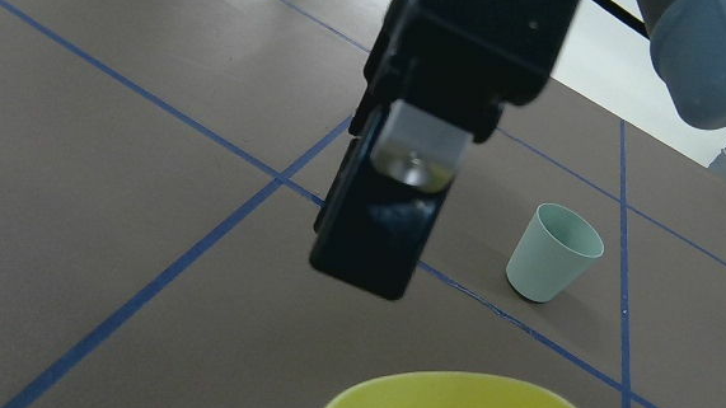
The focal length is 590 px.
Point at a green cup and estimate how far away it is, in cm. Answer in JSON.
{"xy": [561, 244], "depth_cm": 57.2}
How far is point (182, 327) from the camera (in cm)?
42.1
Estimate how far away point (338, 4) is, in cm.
104.6
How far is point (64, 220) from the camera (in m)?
0.45
